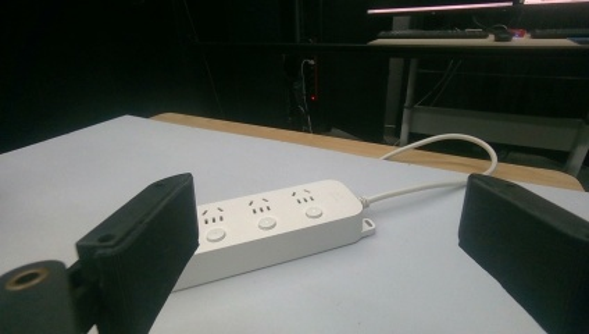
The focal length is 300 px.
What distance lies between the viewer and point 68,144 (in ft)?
1.726

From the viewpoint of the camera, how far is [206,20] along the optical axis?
135.9cm

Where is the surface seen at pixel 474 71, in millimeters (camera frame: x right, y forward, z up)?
(1041, 1733, 550)

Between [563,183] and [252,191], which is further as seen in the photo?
[563,183]

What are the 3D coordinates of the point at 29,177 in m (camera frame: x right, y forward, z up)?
(-0.364, 0.413, -0.015)

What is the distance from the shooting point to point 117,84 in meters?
1.020

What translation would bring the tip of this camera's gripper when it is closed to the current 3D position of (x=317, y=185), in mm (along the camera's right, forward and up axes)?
(15, 194, -13)

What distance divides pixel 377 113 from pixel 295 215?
74.46 inches

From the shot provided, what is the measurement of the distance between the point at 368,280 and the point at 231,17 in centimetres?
146.5

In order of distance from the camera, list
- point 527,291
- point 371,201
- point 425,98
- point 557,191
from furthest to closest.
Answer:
point 425,98, point 557,191, point 371,201, point 527,291

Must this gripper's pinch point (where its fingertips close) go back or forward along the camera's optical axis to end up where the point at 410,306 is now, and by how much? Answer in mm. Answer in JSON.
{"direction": "forward", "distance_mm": 98}

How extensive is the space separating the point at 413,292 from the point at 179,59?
129.5cm

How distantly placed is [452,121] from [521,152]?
1.726 feet

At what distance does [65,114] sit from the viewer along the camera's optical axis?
2.891 ft

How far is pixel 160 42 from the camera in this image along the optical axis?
115.4 cm

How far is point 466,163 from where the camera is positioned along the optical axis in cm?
44.4

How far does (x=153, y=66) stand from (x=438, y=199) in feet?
3.772

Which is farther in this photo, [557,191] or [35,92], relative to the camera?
[35,92]

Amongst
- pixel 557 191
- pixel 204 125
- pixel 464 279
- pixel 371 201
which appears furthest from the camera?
pixel 204 125

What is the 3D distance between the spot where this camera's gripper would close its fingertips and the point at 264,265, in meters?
0.158

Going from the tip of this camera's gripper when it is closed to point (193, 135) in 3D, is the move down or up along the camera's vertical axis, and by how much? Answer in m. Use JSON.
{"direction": "up", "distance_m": 0.063}

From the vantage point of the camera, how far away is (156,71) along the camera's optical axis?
1.158 m

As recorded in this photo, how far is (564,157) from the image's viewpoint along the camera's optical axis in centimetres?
168.3

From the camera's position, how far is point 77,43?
88.8cm

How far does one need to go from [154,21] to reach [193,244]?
1.273 m

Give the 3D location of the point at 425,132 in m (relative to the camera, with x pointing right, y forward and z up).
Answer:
(0.746, 1.709, 0.192)

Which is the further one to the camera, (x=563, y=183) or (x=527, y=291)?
(x=563, y=183)
